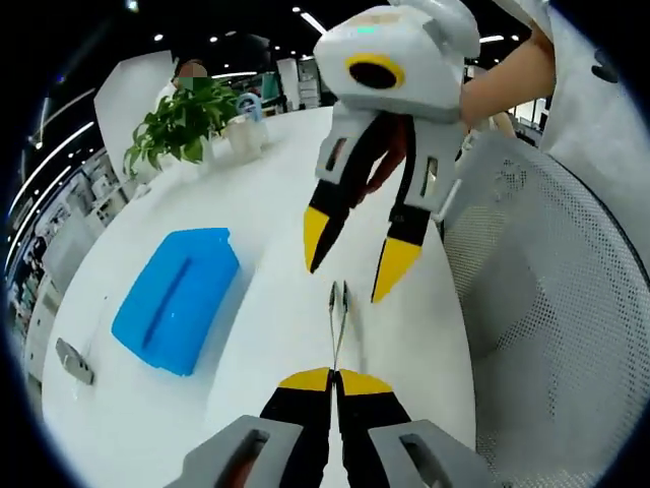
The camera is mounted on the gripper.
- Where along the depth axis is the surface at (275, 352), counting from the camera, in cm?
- 17.5 centimetres
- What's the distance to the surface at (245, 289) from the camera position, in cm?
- 22.7 centimetres
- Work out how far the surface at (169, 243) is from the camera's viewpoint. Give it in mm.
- 233 millimetres
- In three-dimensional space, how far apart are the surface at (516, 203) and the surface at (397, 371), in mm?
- 205 millimetres
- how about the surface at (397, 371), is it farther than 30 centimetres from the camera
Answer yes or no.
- no
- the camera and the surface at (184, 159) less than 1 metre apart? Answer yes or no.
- yes
